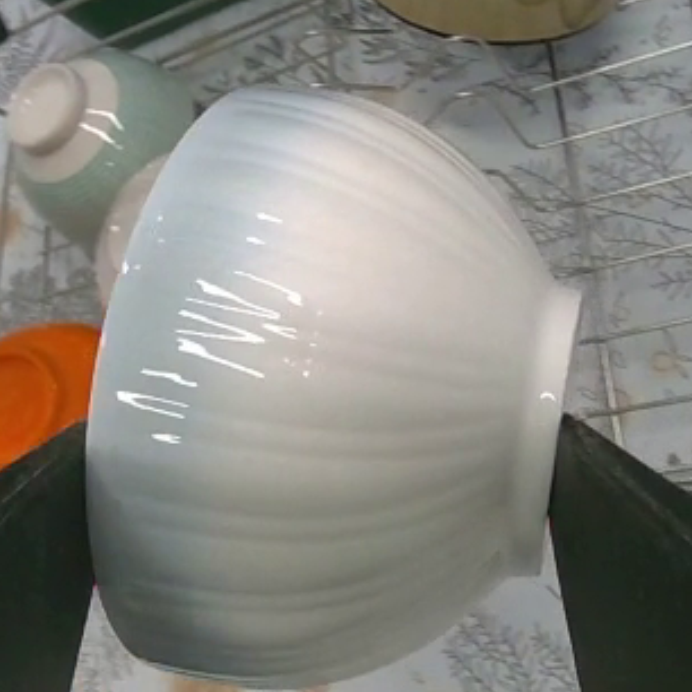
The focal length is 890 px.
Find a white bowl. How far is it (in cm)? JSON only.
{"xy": [340, 331], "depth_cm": 12.6}
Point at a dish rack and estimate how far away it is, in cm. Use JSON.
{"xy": [650, 143], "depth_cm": 38.9}
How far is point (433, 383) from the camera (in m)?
0.129
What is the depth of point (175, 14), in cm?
51.8
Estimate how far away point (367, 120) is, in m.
0.154
